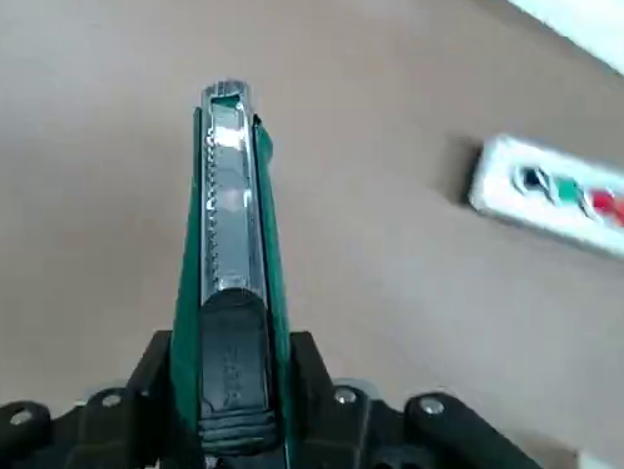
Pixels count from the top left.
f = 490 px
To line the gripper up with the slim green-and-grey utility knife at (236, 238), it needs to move 0.001 metres to the left.
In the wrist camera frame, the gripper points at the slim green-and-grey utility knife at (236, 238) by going up.
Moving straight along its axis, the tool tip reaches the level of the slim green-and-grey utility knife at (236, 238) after 0.010 metres.
